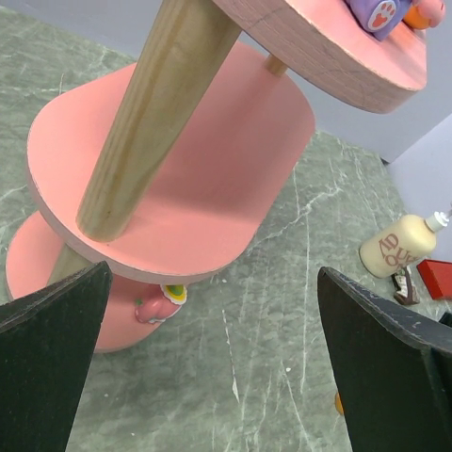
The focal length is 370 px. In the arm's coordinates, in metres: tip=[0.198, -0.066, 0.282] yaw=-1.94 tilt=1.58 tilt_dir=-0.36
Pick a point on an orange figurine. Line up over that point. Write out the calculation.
Orange figurine: at (426, 14)
Spot straight below the gripper: (67, 412)
Gap right in the image ≈ 0.085 m
Gap up in the image ≈ 0.157 m
Image right, in the arm's axes = (cos(yaw), sin(yaw)) = (cos(-1.94), sin(-1.94)) = (-0.361, -0.933)
Image up, in the arm's axes = (-sin(yaw), cos(yaw)) = (0.933, -0.361)
Move = gap right × image right + gap up × image up = 0.085 × (-0.361, -0.933) + 0.157 × (0.933, -0.361) = (0.116, -0.136) m
New position = tip + move = (0.198, -0.066) + (0.116, -0.136) = (0.314, -0.202) m
Length of the move = √(0.116² + (-0.136)²) = 0.179 m
Lined up before moving (within 0.02 m)? 0.179 ≥ 0.02, so no
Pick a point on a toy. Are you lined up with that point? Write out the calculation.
Toy: at (162, 160)
Spot straight below the gripper: (67, 412)
Gap right in the image ≈ -0.027 m (measured in the arm's xy plane; from this camera angle, the point appears right of the landing spot)
Gap up in the image ≈ 0.057 m
Image right, in the arm's axes = (cos(yaw), sin(yaw)) = (cos(-1.94), sin(-1.94)) = (-0.361, -0.933)
Image up, in the arm's axes = (-sin(yaw), cos(yaw)) = (0.933, -0.361)
Move = gap right × image right + gap up × image up = -0.027 × (-0.361, -0.933) + 0.057 × (0.933, -0.361) = (0.063, 0.005) m
New position = tip + move = (0.198, -0.066) + (0.063, 0.005) = (0.261, -0.061) m
Length of the move = √(0.063² + 0.005²) = 0.063 m
Lined up (within 0.02 m)? 0.063 ≥ 0.02, so no
